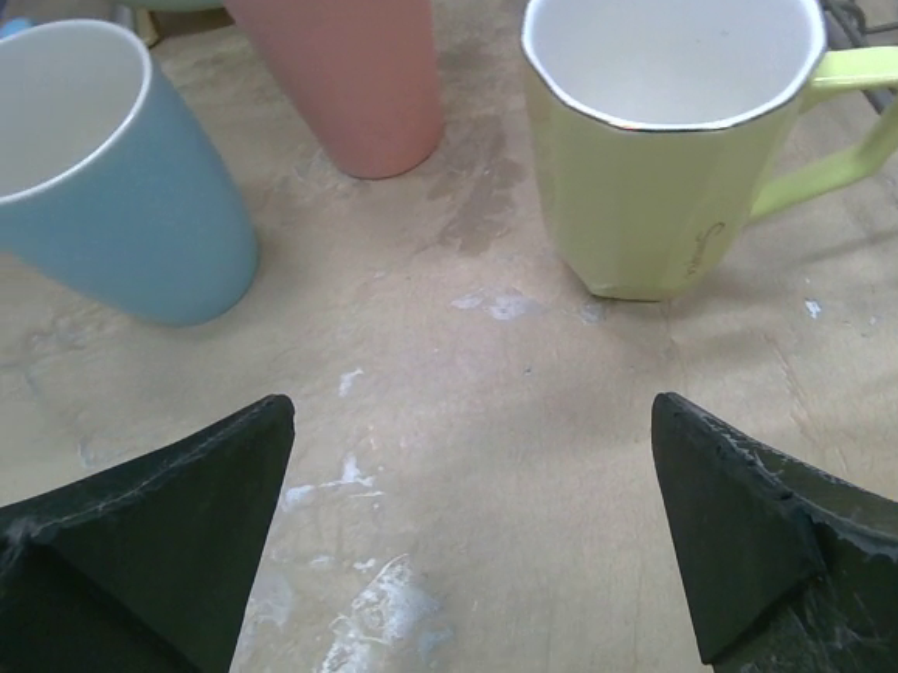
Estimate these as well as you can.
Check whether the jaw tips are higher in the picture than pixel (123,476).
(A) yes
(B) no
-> (A) yes
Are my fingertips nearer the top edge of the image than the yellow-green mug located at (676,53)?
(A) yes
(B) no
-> (B) no
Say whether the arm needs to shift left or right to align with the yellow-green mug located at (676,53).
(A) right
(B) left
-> (A) right
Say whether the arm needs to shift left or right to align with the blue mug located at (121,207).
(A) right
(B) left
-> (B) left
